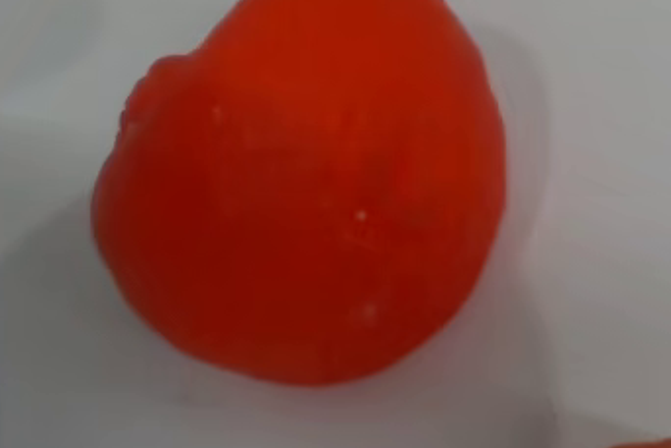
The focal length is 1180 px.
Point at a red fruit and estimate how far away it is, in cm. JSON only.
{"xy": [299, 205], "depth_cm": 21.2}
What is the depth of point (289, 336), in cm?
22.5
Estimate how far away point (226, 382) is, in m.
0.252
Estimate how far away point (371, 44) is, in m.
0.214
